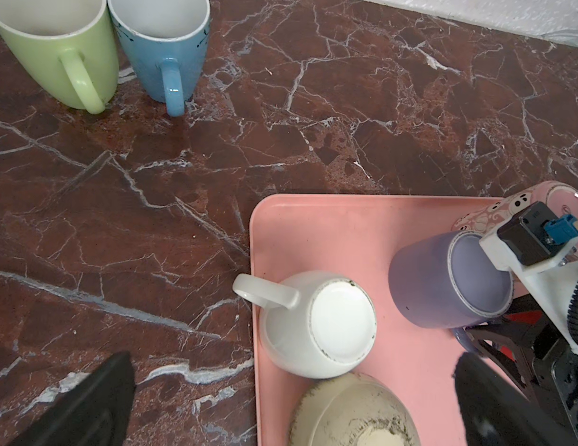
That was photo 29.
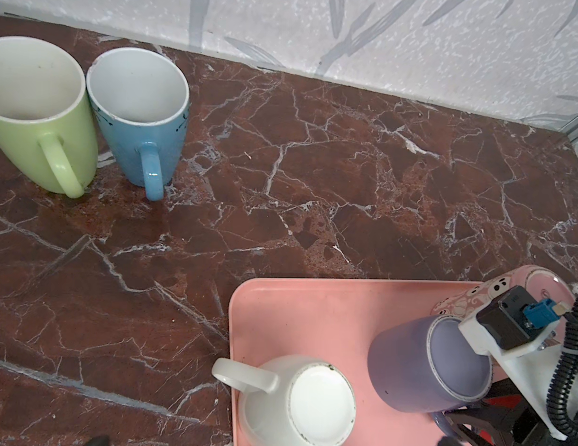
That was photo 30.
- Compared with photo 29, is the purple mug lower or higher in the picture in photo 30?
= lower
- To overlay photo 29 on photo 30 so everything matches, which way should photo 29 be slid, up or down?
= down
